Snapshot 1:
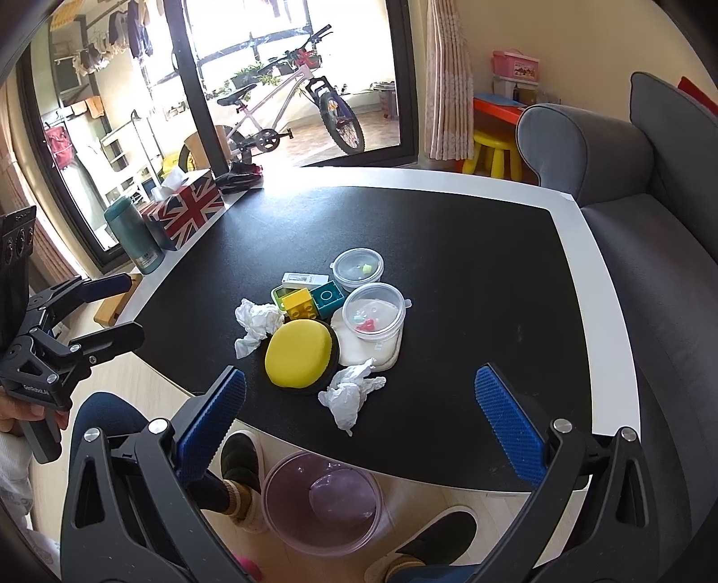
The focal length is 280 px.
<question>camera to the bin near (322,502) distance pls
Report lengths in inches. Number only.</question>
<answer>19.3</answer>
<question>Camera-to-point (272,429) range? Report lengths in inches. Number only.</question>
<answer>8.9</answer>
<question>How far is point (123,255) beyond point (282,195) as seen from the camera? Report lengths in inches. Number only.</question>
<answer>30.7</answer>
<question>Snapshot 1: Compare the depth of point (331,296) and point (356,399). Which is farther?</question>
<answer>point (331,296)</answer>
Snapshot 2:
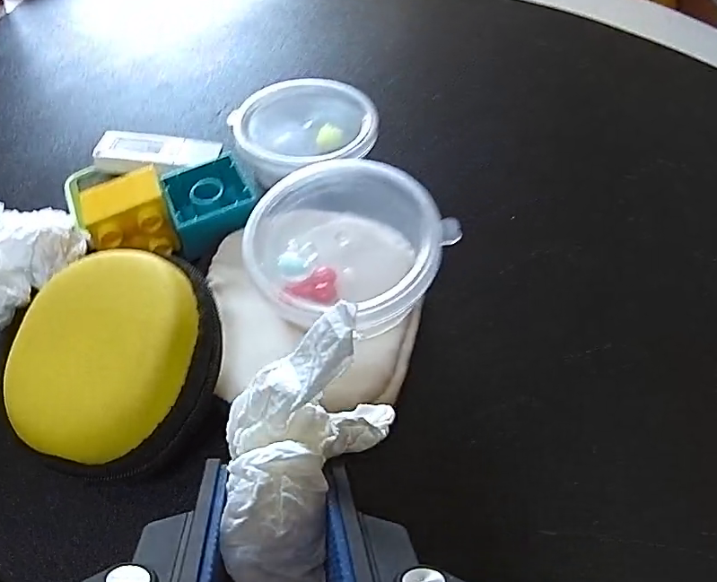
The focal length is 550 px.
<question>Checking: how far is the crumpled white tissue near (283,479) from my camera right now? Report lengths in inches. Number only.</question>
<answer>3.9</answer>
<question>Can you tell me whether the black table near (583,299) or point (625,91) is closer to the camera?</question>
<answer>black table near (583,299)</answer>
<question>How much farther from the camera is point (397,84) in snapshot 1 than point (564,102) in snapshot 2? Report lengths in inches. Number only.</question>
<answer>35.1</answer>
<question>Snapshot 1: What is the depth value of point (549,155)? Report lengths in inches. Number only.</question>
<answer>18.0</answer>
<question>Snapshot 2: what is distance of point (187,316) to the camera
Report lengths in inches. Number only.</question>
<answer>5.7</answer>
